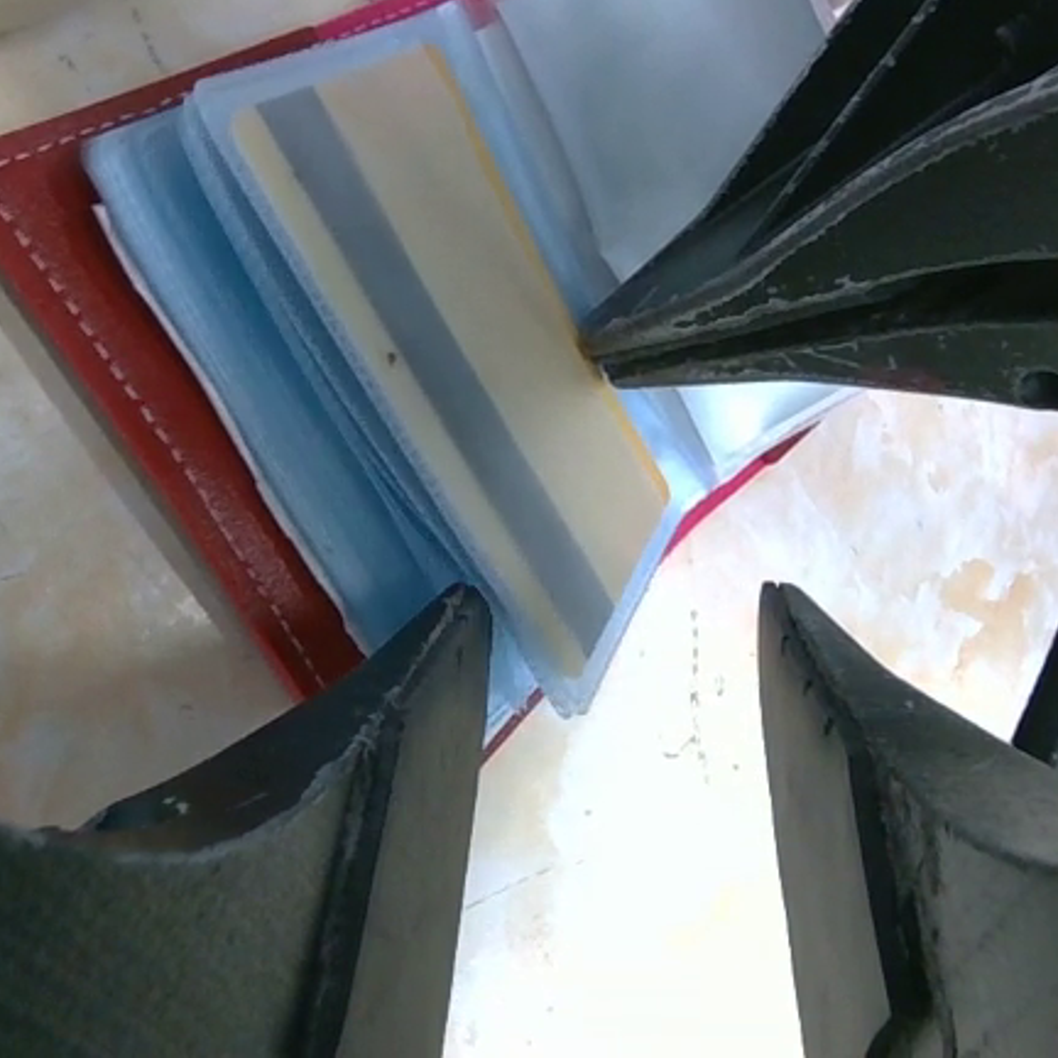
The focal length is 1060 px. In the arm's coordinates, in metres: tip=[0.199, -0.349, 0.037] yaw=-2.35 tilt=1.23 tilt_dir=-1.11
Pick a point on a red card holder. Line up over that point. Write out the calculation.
Red card holder: at (20, 189)
Where the gripper would land: (578, 612)
Gap right in the image ≈ -0.078 m
Gap up in the image ≈ 0.042 m
Image right, in the arm's axes = (cos(yaw), sin(yaw)) = (cos(-2.35), sin(-2.35)) = (-0.703, -0.711)
Image up, in the arm's axes = (-sin(yaw), cos(yaw)) = (0.711, -0.703)
Move = gap right × image right + gap up × image up = -0.078 × (-0.703, -0.711) + 0.042 × (0.711, -0.703) = (0.085, 0.026) m
Goal = tip + move = (0.199, -0.349) + (0.085, 0.026) = (0.284, -0.323) m
Length of the move = √(0.085² + 0.026²) = 0.089 m
Already lined up (within 0.02 m)? 0.089 ≥ 0.02, so no
